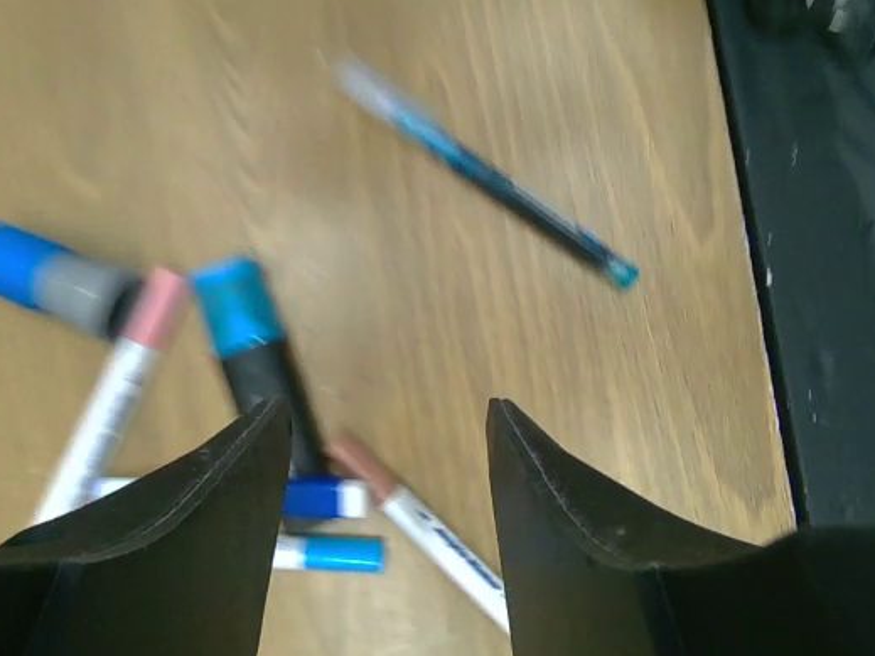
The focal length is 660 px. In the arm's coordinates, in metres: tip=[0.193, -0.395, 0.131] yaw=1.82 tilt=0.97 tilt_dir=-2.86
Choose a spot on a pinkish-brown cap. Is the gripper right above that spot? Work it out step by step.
Pinkish-brown cap: pixel (346, 449)
Spot straight below the gripper: (417, 403)
Offset right in the picture ≈ -0.028 m
Offset up in the picture ≈ -0.018 m
Picture right, in the arm's axes = (cos(yaw), sin(yaw)) = (cos(1.82), sin(1.82)) = (-0.247, 0.969)
Picture up, in the arm's axes = (-sin(yaw), cos(yaw)) = (-0.969, -0.247)
Move = offset right · picture right + offset up · picture up = -0.028 · (-0.247, 0.969) + (-0.018) · (-0.969, -0.247) = (0.024, -0.023) m
Target = tip + move = (0.193, -0.395) + (0.024, -0.023) = (0.217, -0.418) m
Distance to move = √(0.024² + (-0.023)²) = 0.033 m
Lined up (within 0.02 m)? 0.033 ≥ 0.02, so no
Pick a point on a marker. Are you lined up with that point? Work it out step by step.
Marker: pixel (159, 309)
Spot straight below the gripper: (417, 403)
Offset right in the picture ≈ -0.099 m
Offset up in the picture ≈ 0.038 m
Picture right, in the arm's axes = (cos(yaw), sin(yaw)) = (cos(1.82), sin(1.82)) = (-0.247, 0.969)
Picture up, in the arm's axes = (-sin(yaw), cos(yaw)) = (-0.969, -0.247)
Move = offset right · picture right + offset up · picture up = -0.099 · (-0.247, 0.969) + 0.038 · (-0.969, -0.247) = (-0.012, -0.105) m
Target = tip + move = (0.193, -0.395) + (-0.012, -0.105) = (0.181, -0.500) m
Distance to move = √((-0.012)² + (-0.105)²) = 0.106 m
Lined up (within 0.02 m)? 0.106 ≥ 0.02, so no
